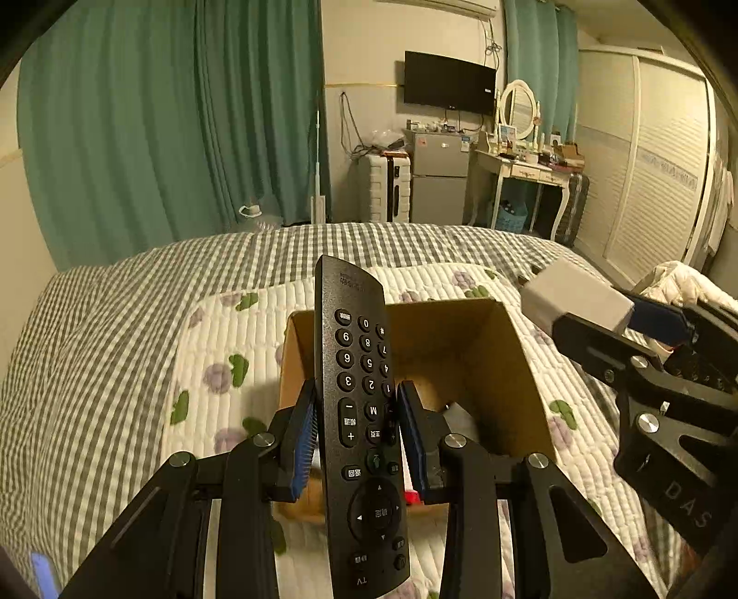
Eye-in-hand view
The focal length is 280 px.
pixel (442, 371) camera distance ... 34.1 centimetres
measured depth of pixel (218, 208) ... 197.9 centimetres
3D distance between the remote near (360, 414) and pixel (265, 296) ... 37.2 centimetres
